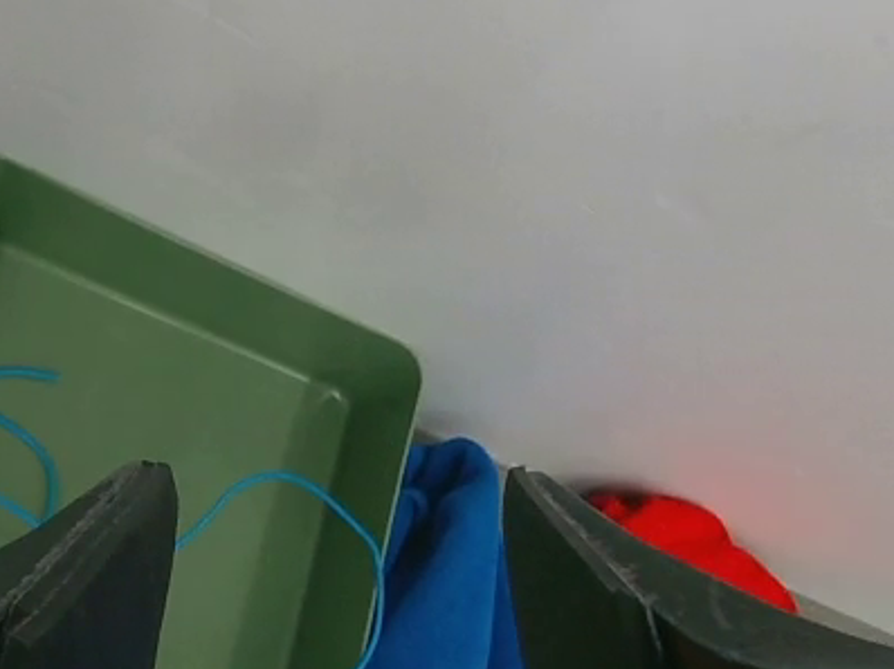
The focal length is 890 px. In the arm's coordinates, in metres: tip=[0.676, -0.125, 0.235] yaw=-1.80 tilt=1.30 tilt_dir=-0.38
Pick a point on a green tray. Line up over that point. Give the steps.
Green tray: at (192, 364)
Where the gripper would land: (75, 617)
Gap right in the image: about 0.034 m
Gap up in the image: about 0.101 m
Image right, in the arm's axes = (cos(yaw), sin(yaw)) = (cos(-1.80), sin(-1.80)) = (-0.227, -0.974)
Image up, in the arm's axes = (-sin(yaw), cos(yaw)) = (0.974, -0.227)
Move = gap right * image right + gap up * image up = 0.034 * (-0.227, -0.974) + 0.101 * (0.974, -0.227) = (0.091, -0.056) m
New position = tip + move = (0.676, -0.125) + (0.091, -0.056) = (0.767, -0.181) m
Distance to move = sqrt(0.091^2 + (-0.056)^2) = 0.107 m
Already lined up (within 0.02 m)? 0.107 >= 0.02, so no
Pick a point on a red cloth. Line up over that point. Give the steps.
Red cloth: at (677, 526)
Where the gripper would land: (75, 617)
Gap right in the image: about 0.250 m
Gap up in the image: about 0.047 m
Image right, in the arm's axes = (cos(yaw), sin(yaw)) = (cos(-1.80), sin(-1.80)) = (-0.227, -0.974)
Image up, in the arm's axes = (-sin(yaw), cos(yaw)) = (0.974, -0.227)
Move = gap right * image right + gap up * image up = 0.250 * (-0.227, -0.974) + 0.047 * (0.974, -0.227) = (-0.011, -0.254) m
New position = tip + move = (0.676, -0.125) + (-0.011, -0.254) = (0.665, -0.379) m
Distance to move = sqrt((-0.011)^2 + (-0.254)^2) = 0.254 m
Already lined up (within 0.02 m)? 0.254 >= 0.02, so no
